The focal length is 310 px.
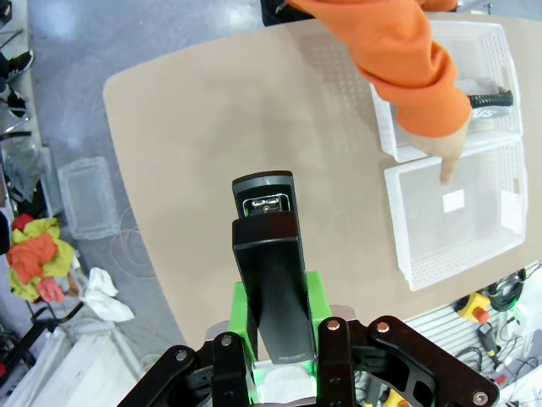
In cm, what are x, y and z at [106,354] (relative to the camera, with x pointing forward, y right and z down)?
(142.0, -93.1, 82.4)

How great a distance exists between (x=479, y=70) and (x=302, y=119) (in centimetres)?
37.5

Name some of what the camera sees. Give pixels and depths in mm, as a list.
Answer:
- small black stapler (269, 264): 119 mm

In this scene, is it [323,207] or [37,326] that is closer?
[323,207]

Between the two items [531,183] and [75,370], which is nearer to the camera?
[531,183]

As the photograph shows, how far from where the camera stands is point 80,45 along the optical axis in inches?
46.47

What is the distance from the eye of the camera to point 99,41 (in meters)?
1.183

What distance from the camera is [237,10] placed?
1183 millimetres

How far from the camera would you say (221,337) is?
0.353 ft

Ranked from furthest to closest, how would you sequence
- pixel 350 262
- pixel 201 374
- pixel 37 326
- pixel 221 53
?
1. pixel 37 326
2. pixel 350 262
3. pixel 221 53
4. pixel 201 374

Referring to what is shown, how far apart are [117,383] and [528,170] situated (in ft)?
6.615

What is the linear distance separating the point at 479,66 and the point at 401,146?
0.251 meters

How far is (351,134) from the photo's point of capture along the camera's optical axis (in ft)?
1.590

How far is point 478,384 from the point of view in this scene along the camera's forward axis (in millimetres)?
65

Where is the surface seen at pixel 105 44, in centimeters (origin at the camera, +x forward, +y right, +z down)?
(119.0, -80.6, -79.3)

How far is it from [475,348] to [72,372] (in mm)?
1789

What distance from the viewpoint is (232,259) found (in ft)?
1.730

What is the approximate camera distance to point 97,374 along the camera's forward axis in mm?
1267
